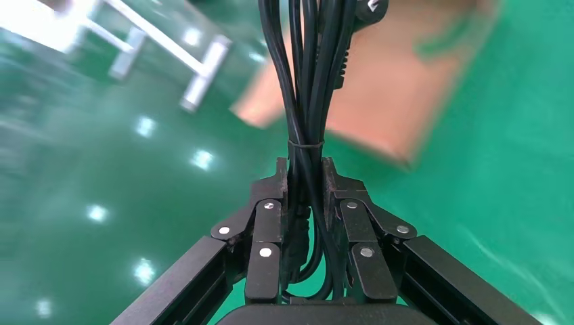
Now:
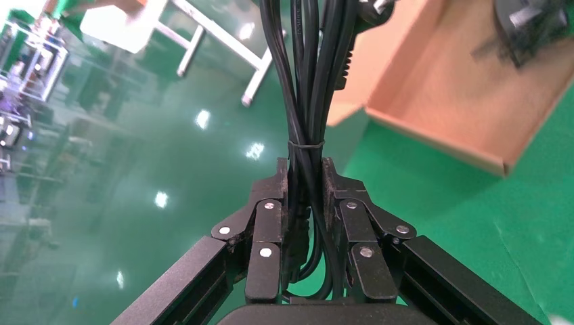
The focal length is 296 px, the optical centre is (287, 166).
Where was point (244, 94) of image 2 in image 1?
[185, 100]
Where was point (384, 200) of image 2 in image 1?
hidden
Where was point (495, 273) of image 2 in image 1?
hidden
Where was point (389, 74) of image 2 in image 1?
hidden
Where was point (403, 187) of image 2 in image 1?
hidden
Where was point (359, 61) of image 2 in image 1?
hidden
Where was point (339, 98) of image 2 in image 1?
[271, 98]
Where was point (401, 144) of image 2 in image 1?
hidden
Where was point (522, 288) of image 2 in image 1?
hidden
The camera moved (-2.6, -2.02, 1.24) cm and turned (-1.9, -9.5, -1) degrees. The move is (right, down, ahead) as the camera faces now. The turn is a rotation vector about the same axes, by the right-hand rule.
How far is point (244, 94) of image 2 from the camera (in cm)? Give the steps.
Match in image 1: (185, 100)
Lens distortion: small
Without the rotation = (185, 100) rotated by (1.9, 9.5, 1) degrees = (238, 91)
Disparity in x = 238 − 244 = -6 px, too small to triangulate
Estimated depth ≈ 162.3 cm
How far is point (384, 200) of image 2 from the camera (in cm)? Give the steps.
Match in image 1: hidden, so can't triangulate
Estimated depth ≈ 39.6 cm
